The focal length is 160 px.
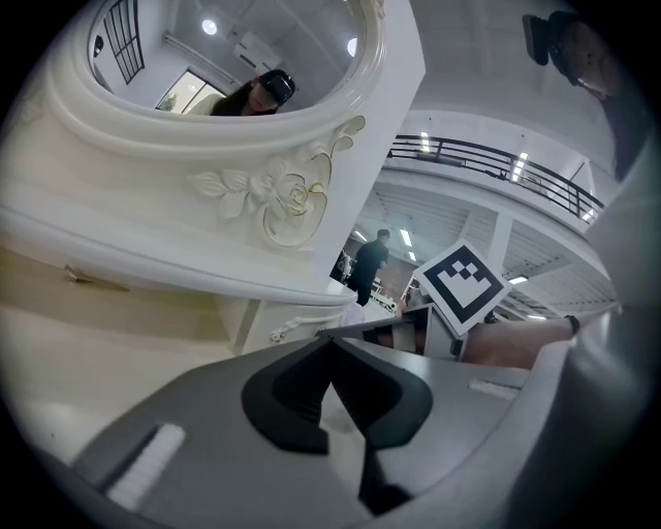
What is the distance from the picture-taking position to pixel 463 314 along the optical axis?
3.69 inches

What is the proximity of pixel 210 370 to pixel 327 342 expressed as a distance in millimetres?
70

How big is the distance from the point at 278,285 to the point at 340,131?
29.3 cm

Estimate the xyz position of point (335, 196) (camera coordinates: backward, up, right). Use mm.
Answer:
(-335, 148, 12)

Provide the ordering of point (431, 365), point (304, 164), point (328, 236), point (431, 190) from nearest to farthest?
point (431, 365) < point (304, 164) < point (328, 236) < point (431, 190)

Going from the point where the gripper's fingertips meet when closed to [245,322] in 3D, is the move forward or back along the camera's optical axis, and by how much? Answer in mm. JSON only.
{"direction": "forward", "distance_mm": 29}

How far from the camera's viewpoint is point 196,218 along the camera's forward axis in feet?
0.499

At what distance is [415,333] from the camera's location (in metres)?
0.121

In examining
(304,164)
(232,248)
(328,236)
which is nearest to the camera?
(232,248)

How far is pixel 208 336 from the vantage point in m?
0.139

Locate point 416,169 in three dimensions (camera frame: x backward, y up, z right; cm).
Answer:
(-204.2, 145.1, 136.0)

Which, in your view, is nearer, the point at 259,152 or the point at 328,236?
the point at 259,152

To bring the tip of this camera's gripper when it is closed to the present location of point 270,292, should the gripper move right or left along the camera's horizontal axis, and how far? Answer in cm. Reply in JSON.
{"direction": "left", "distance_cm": 5.5}

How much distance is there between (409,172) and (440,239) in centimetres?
194.4

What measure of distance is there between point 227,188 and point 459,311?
0.891 feet

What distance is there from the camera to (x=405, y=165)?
2.145 metres

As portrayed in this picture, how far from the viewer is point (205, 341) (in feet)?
0.430

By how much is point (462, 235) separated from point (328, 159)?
3.533m

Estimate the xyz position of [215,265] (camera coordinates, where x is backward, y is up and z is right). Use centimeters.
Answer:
(-9.5, -0.2, -8.0)

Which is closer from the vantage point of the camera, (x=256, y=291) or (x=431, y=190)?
(x=256, y=291)

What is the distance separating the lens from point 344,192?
0.360 m

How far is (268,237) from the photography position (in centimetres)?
23.2

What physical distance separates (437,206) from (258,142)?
118.57 inches

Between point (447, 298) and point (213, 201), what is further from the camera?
point (213, 201)

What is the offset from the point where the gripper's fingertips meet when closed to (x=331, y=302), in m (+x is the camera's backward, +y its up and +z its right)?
(-0.070, 0.007, -0.006)

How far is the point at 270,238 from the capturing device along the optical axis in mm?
236

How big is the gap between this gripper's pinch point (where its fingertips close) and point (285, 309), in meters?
0.062
